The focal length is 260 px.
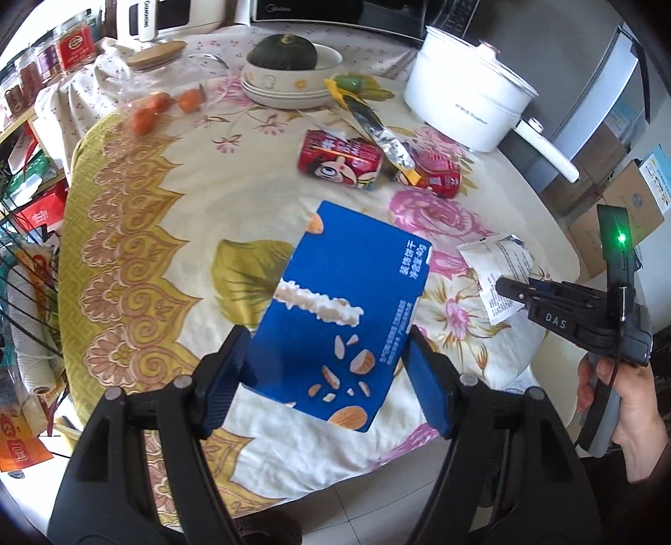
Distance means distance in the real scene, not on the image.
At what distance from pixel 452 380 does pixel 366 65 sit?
0.606 m

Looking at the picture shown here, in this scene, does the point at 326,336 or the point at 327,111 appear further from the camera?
the point at 327,111

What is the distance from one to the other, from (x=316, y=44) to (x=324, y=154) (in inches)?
10.98

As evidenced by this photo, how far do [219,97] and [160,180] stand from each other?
20.0cm

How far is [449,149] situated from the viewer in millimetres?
370

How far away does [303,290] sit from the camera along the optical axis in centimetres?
10.3

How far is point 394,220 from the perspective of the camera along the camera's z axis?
10.79 inches

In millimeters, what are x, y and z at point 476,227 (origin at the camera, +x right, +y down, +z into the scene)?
(197, -47, 290)

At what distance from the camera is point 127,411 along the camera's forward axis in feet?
0.181

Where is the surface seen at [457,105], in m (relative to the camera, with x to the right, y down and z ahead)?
(0.211, -0.251, 0.312)

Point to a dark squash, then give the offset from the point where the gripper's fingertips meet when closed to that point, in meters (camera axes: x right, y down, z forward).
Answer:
[281,55], offset (-0.058, -0.318, 0.131)

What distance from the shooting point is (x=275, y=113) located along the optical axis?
0.328m

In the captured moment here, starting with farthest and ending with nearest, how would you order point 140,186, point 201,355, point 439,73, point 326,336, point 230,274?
point 439,73
point 140,186
point 230,274
point 201,355
point 326,336

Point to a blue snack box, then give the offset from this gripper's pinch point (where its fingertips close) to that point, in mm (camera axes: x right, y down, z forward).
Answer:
(340, 310), offset (7, -16, -30)

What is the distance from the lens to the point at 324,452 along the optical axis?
0.159 m

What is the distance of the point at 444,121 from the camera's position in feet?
1.146

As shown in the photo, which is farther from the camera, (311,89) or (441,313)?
(311,89)

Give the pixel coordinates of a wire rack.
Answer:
[25,268]

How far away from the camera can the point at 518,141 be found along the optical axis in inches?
18.42

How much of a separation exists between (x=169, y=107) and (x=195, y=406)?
0.430 meters
